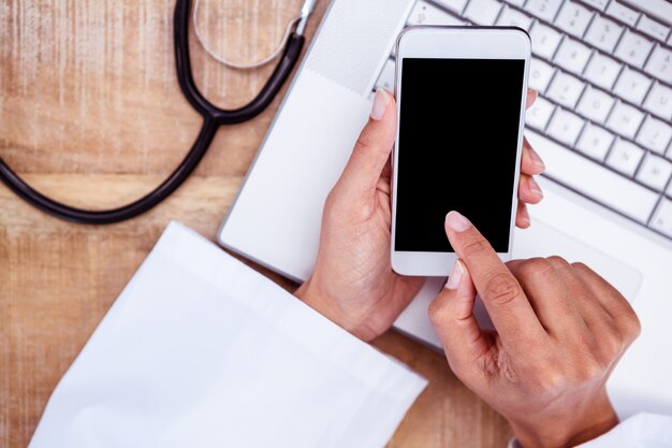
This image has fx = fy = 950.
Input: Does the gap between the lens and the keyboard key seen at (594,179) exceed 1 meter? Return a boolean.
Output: False
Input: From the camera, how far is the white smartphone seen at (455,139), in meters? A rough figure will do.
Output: 0.53 meters.
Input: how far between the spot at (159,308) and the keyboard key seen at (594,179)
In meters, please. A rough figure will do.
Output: 0.26 meters.
